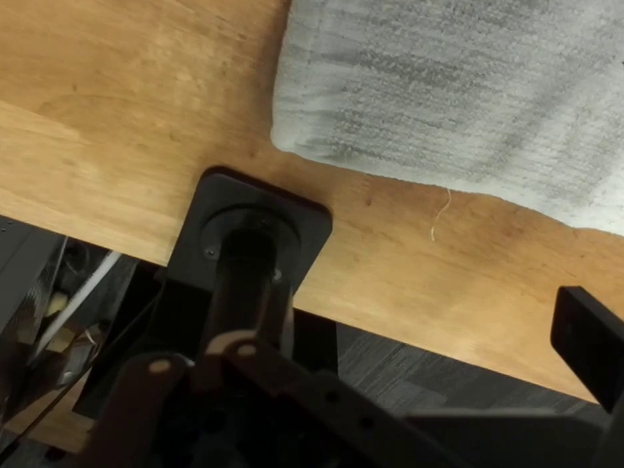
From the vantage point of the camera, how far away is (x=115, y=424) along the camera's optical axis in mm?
91

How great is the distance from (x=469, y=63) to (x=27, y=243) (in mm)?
1101

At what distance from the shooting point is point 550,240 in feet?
0.925

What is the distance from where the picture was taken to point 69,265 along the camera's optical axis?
143.3cm

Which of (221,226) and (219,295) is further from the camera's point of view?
(221,226)

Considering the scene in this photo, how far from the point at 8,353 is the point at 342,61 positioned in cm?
119.9

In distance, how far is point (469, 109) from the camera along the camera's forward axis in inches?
9.05

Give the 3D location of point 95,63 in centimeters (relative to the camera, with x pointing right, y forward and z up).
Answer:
(-9.8, 22.7, 7.7)

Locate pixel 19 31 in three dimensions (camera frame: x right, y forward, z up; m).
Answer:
(-0.127, 0.219, 0.088)

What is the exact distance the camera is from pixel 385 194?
0.870ft

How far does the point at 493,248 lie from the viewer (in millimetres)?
286

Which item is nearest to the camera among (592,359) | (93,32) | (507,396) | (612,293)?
(592,359)

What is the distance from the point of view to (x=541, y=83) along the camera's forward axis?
0.222 meters

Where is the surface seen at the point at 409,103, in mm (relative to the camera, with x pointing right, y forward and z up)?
(46, 228, 62)

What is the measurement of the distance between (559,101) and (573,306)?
0.409 feet

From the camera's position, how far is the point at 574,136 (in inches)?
9.35

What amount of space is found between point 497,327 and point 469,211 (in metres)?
0.104

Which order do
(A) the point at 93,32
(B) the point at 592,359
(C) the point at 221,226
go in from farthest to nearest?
(C) the point at 221,226 → (A) the point at 93,32 → (B) the point at 592,359

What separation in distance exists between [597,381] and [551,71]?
0.148 meters

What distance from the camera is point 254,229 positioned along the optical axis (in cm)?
26.5

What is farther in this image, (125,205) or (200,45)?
(125,205)

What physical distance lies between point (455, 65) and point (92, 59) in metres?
0.164

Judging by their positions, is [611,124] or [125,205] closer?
[611,124]
